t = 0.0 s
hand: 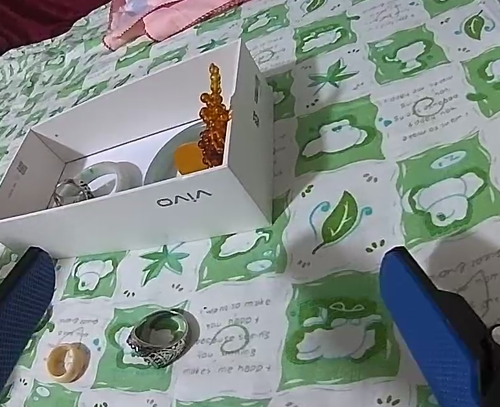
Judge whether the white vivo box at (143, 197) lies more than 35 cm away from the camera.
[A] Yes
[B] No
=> B
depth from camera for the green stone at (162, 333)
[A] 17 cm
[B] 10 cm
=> A
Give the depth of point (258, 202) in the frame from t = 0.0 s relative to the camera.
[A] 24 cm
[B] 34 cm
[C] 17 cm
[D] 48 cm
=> C
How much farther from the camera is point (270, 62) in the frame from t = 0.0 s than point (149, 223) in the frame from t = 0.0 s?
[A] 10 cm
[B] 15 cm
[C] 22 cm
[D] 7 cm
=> D
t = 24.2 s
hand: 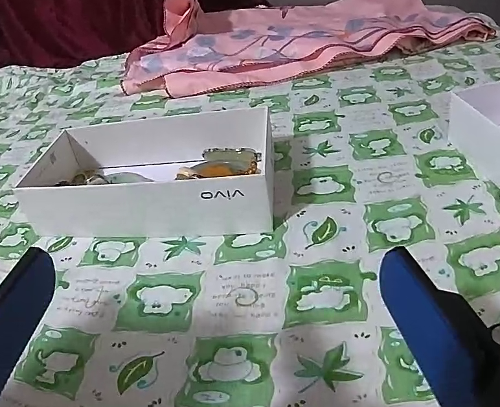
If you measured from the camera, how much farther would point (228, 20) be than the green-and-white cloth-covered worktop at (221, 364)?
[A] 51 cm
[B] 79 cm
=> A
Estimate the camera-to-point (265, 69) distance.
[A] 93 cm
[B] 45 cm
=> B
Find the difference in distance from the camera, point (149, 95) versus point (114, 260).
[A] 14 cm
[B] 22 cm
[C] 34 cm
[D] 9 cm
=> B
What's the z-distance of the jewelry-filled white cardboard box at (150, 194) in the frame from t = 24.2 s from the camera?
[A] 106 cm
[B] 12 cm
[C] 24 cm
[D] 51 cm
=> C
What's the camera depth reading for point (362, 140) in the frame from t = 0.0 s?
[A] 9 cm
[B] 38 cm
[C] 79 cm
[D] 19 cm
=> D
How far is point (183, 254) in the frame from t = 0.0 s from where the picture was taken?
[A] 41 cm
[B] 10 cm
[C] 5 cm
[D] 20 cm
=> D
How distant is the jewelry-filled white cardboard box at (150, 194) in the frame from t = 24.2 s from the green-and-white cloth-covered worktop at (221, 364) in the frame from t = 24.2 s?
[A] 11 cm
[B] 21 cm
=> A
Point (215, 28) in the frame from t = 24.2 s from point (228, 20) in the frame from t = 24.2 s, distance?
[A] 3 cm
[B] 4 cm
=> B
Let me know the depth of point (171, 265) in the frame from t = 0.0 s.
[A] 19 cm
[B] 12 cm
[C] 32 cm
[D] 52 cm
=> A
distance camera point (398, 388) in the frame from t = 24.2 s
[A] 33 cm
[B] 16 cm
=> B
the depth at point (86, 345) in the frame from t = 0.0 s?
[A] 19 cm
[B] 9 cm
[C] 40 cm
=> A
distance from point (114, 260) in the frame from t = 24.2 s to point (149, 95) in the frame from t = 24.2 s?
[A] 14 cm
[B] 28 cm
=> B
